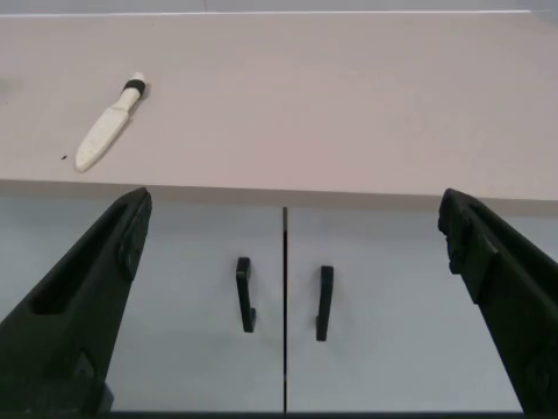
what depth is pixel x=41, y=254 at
14.2 in.
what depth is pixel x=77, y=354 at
2.9 in.
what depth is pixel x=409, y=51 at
20.7 in.
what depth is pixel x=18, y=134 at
14.9 in.
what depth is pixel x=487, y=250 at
3.7 in.
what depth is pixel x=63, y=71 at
19.5 in.
